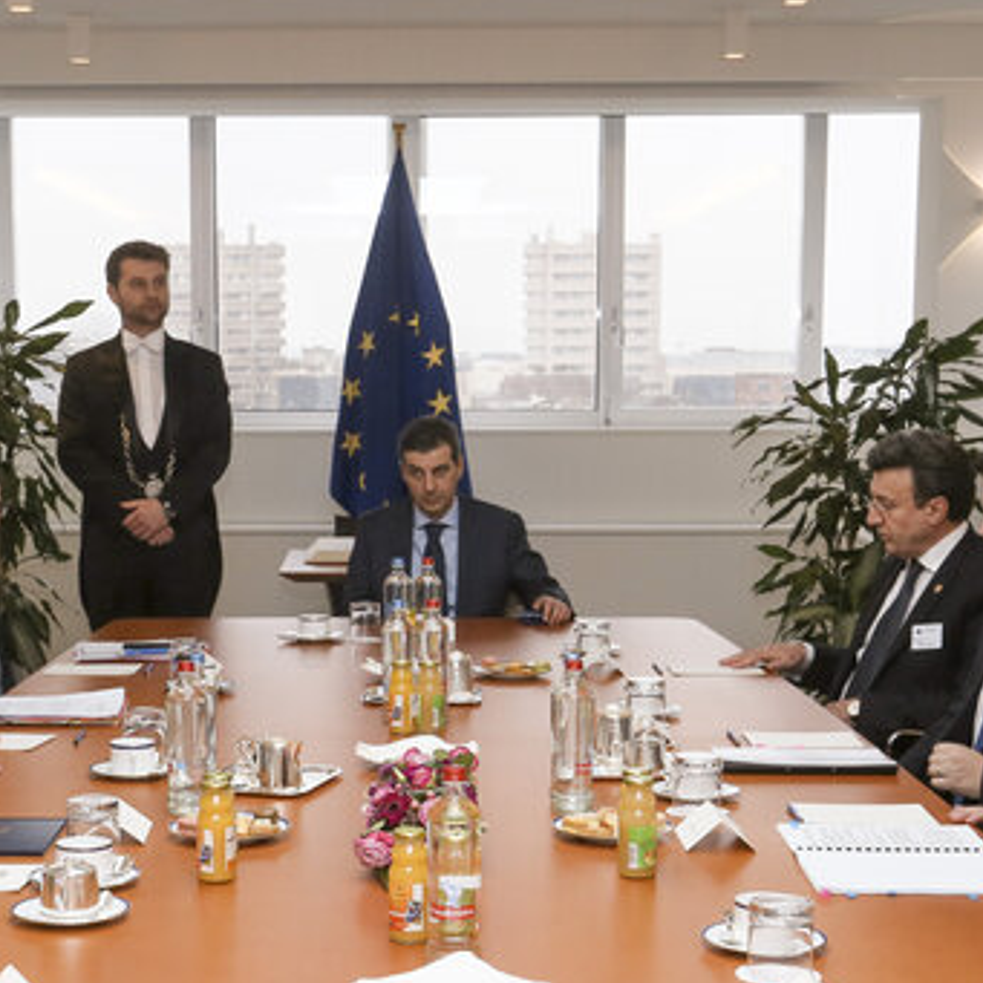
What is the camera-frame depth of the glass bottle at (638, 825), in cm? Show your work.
Opposite edges: (638, 770), (638, 879)
Physical size across the view ≈ 16.9 cm
Size in the image = 879 - 770 = 109 px
Focal length ≈ 1970 px
Distance from the camera = focal length × physical size / size in the image = 1970 × 16.9 / 109 = 305.4 cm
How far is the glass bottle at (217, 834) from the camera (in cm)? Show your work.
Opposite edges: (215, 771), (218, 884)
Physical size across the view ≈ 17.2 cm
Size in the image = √((218 - 215)² + (884 - 771)²) = 113 px
Distance from the camera = focal length × physical size / size in the image = 1970 × 17.2 / 113 = 299.9 cm
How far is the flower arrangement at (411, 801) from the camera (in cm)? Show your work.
Opposite edges: (354, 848), (473, 746)
Physical size across the view ≈ 23.7 cm
Size in the image = √((473 - 354)² + (848 - 746)²) = 157 px
Distance from the camera = focal length × physical size / size in the image = 1970 × 23.7 / 157 = 297.4 cm
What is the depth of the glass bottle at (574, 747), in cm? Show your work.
Opposite edges: (573, 652), (572, 815)
Physical size across the view ≈ 29.9 cm
Size in the image = √((573 - 572)² + (815 - 652)²) = 163 px
Distance from the camera = focal length × physical size / size in the image = 1970 × 29.9 / 163 = 361.4 cm
